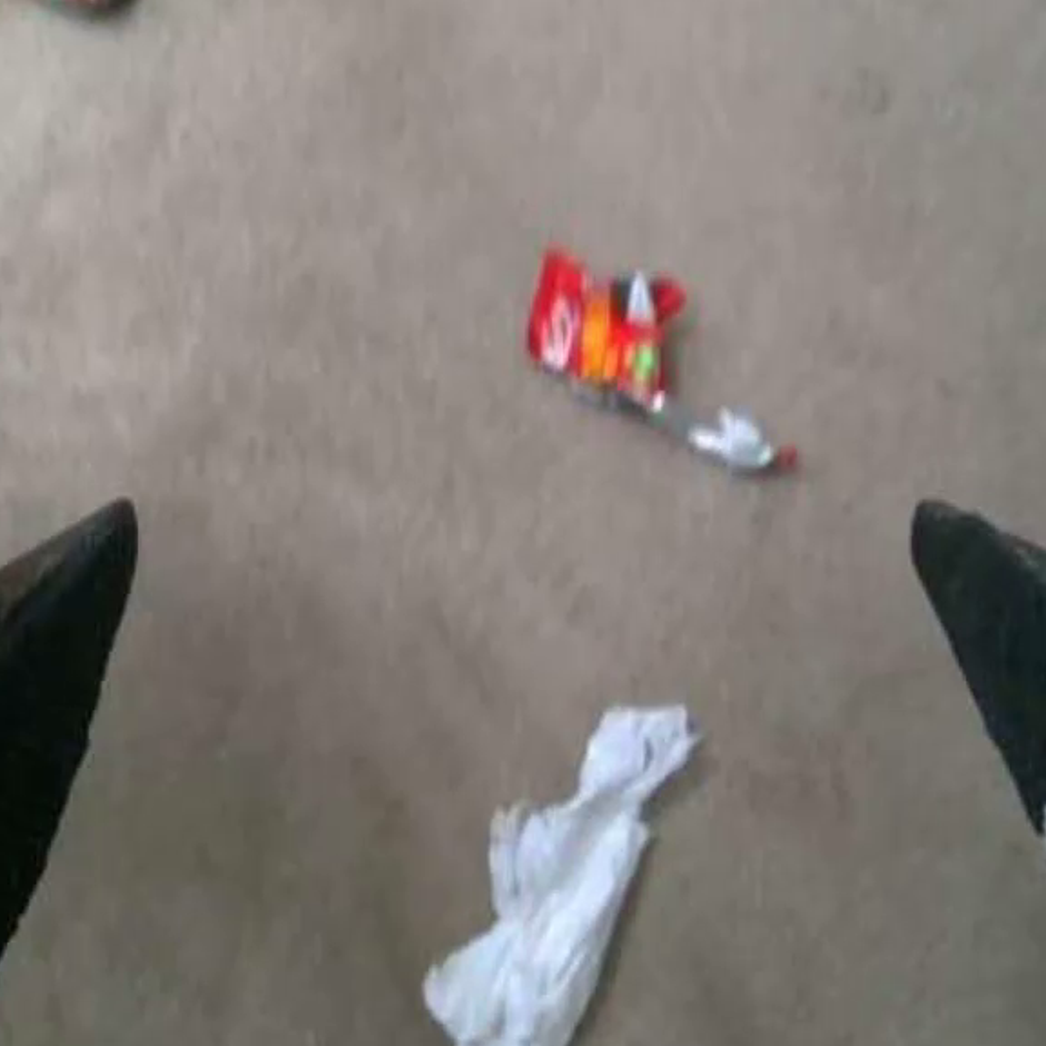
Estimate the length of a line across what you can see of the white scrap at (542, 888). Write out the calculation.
Physical size ≈ 4.1 cm
Edge pixels: (487, 865), (618, 920)
Size in pixels = √((618 - 487)² + (920 - 865)²) = 142 px
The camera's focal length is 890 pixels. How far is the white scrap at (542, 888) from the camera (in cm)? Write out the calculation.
Depth = focal length · physical size / size in pixels = 890 · 4.1 / 142 = 25.7 cm
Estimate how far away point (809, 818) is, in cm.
25.5
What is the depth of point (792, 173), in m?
0.358
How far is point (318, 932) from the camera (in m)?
0.275
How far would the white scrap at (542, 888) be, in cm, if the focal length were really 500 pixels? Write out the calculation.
Depth = focal length · physical size / size in pixels = 500 · 4.1 / 142 = 14.4 cm
